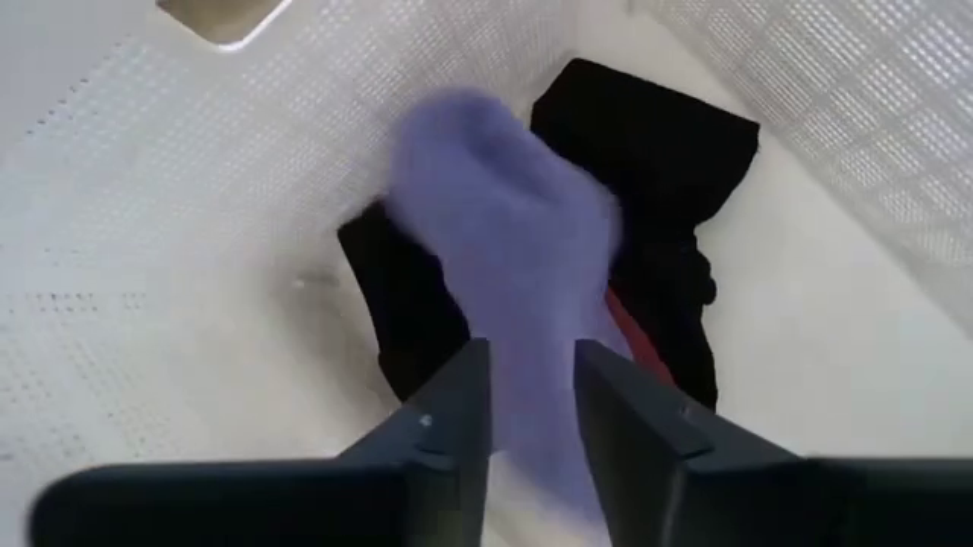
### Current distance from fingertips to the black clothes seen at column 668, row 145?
The black clothes seen at column 668, row 145 are 19.7 cm away.

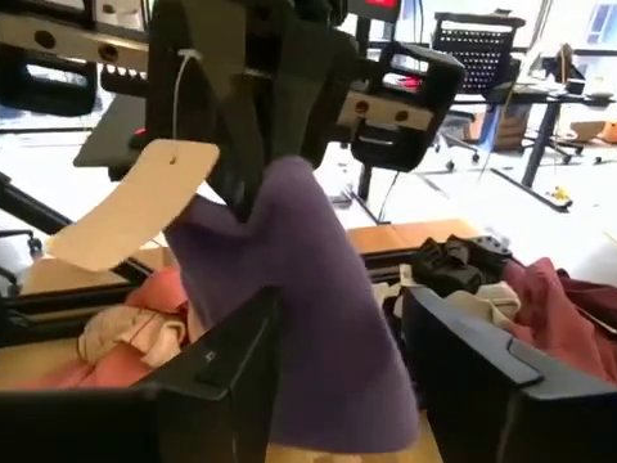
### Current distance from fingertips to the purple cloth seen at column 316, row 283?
The purple cloth seen at column 316, row 283 is 1.0 cm away.

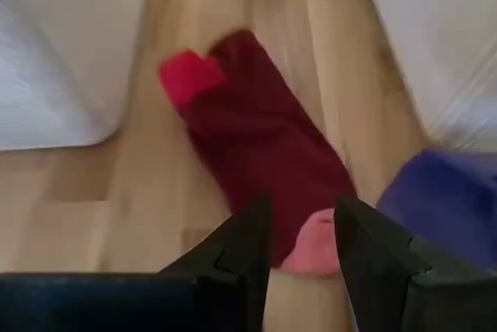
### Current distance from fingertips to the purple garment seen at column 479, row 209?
The purple garment is 10.4 cm away.

